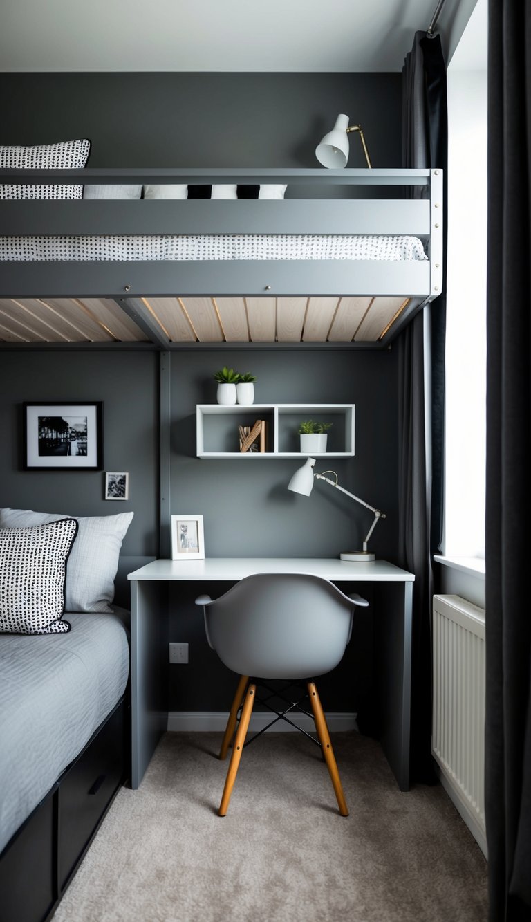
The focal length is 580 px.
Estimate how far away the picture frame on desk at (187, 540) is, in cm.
253.1
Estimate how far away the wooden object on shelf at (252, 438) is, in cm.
249.0
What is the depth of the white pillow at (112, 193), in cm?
209.2
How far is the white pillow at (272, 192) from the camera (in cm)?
228.7
